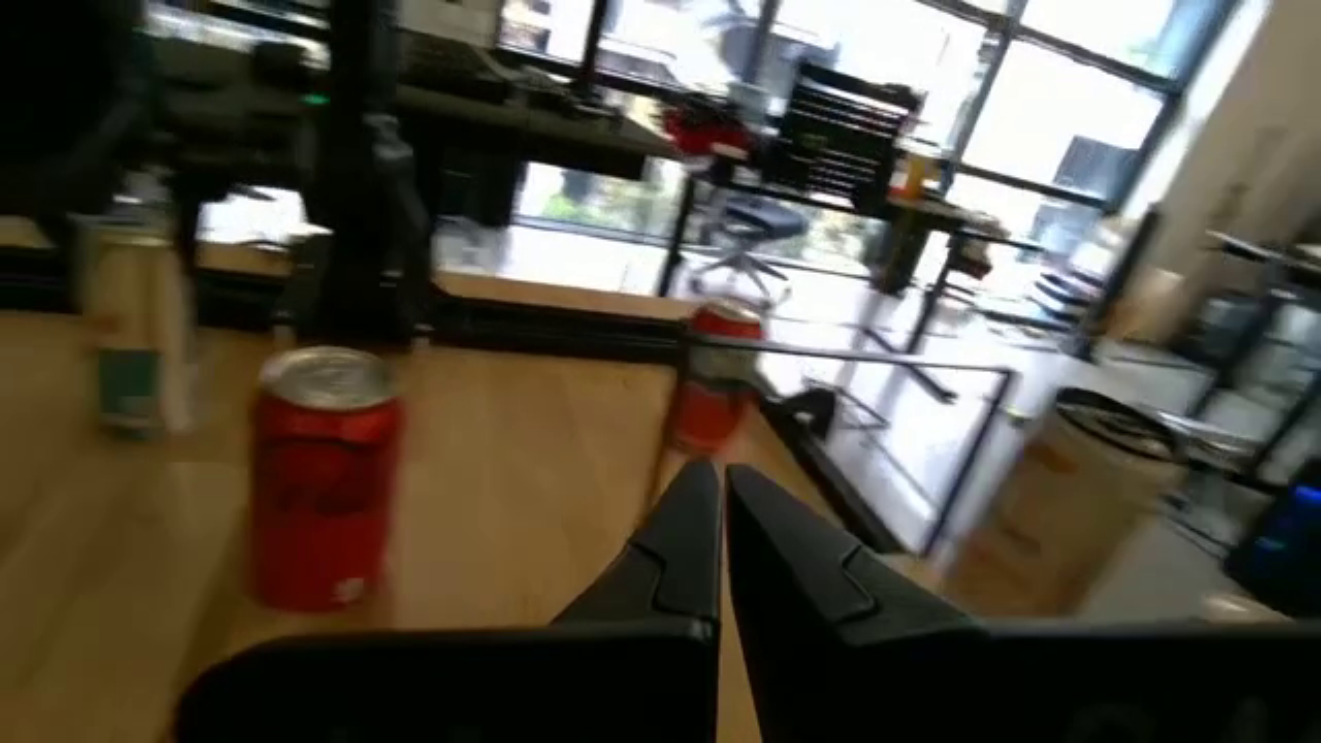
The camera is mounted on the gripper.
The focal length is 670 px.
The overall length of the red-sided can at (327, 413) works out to 130 millimetres.
